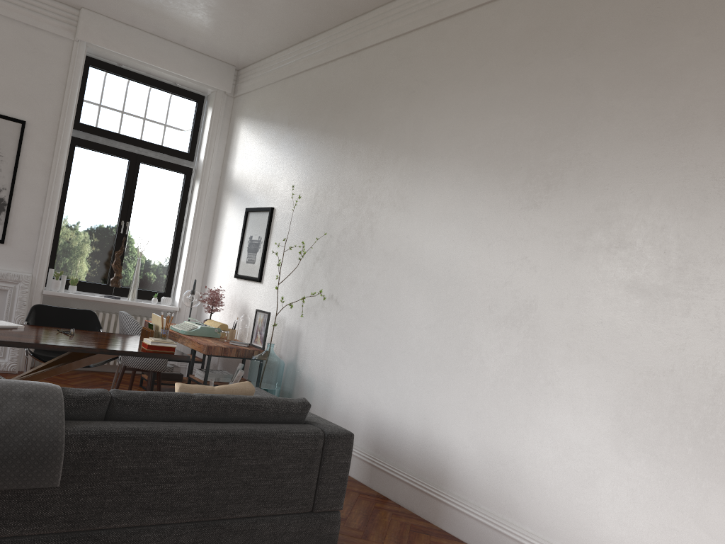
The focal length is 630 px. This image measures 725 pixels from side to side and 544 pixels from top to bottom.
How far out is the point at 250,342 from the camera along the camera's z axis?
6278 millimetres

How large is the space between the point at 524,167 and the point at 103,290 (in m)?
5.49

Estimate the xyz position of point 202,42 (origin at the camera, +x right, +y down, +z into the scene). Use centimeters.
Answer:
(-185, -280, 724)

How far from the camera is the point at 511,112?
13.8 feet

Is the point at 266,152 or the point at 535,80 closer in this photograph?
the point at 535,80

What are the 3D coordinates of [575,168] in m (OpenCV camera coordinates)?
(1.26, -0.69, 3.73)

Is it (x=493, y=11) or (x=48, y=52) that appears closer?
(x=493, y=11)

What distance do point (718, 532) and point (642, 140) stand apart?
6.52 feet

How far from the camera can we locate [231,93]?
797cm

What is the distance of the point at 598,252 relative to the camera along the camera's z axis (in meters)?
3.52

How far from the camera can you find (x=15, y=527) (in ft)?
8.45

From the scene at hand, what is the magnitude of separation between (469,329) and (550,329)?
651mm

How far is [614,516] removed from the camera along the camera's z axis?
3.23 meters

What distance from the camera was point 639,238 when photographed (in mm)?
3340

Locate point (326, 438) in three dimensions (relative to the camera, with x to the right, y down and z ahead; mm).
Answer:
(-197, 843, 3457)

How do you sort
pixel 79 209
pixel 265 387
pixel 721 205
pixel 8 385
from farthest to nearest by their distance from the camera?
pixel 79 209
pixel 265 387
pixel 721 205
pixel 8 385

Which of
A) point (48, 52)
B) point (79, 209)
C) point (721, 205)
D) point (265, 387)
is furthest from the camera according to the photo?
point (79, 209)

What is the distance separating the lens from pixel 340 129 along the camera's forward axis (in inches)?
232

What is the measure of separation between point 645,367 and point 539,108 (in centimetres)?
178

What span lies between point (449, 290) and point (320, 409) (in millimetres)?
1780

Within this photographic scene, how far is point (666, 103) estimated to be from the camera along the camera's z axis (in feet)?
10.9

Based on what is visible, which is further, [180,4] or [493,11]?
[180,4]

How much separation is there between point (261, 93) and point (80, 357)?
4.01 m
